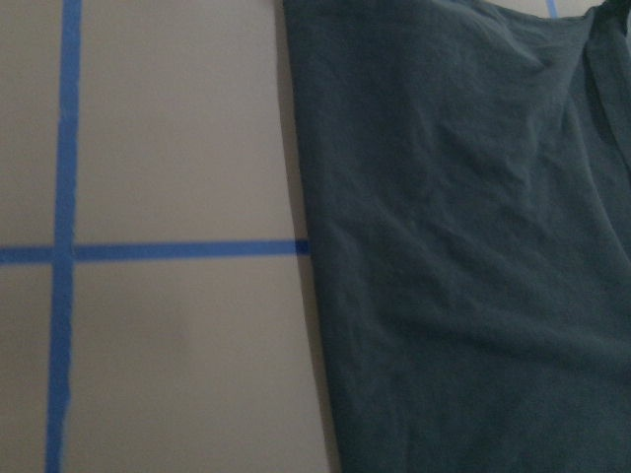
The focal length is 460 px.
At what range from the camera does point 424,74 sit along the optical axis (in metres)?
0.327

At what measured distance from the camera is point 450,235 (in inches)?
12.19

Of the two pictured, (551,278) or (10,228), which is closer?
(10,228)

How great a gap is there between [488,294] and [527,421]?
86 millimetres

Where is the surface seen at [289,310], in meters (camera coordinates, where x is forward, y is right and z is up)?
(0.272, -0.016, -0.043)

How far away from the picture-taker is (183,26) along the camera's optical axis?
0.294 metres

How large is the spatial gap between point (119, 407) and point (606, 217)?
0.372 metres

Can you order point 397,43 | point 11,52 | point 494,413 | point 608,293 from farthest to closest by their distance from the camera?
1. point 608,293
2. point 397,43
3. point 494,413
4. point 11,52

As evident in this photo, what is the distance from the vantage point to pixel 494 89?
1.171 ft

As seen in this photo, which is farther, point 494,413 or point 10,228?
point 494,413

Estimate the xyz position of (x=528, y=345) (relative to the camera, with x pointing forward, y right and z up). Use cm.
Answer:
(31.3, 14.5, -7.3)

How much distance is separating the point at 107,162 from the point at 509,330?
27.4 centimetres

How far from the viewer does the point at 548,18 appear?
1.366ft

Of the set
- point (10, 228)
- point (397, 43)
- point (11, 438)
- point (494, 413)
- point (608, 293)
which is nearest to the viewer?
point (11, 438)

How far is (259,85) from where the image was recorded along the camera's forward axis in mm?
302

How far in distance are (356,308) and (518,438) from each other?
0.454 feet

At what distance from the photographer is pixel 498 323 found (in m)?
0.309

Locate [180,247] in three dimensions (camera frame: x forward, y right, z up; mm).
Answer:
(259, -76, -5)

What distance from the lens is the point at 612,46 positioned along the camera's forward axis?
42.3cm

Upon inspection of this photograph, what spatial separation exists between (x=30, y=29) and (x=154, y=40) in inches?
2.66

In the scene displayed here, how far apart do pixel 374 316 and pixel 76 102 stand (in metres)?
0.213

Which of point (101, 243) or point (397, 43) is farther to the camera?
point (397, 43)

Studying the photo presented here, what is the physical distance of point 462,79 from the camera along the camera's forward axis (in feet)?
1.131
